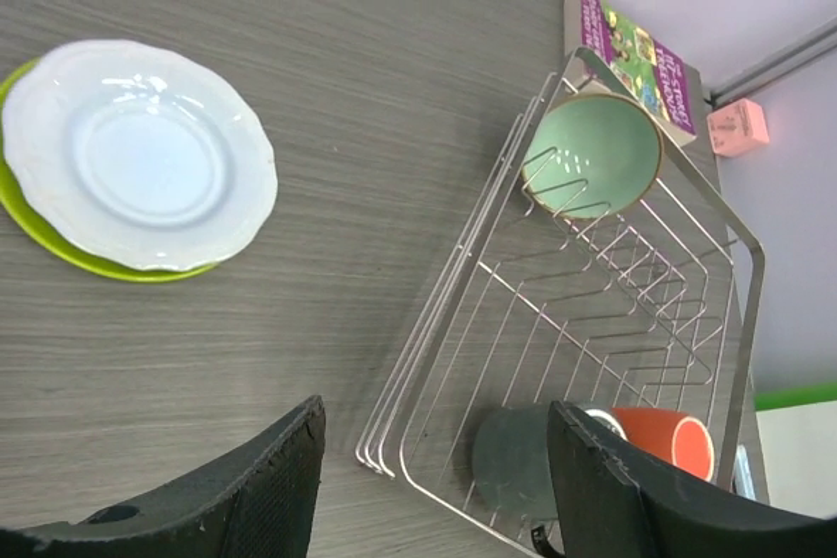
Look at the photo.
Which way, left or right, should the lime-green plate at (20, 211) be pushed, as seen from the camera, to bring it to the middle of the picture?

right

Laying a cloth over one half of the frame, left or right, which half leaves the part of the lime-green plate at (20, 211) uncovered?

right

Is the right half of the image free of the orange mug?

no

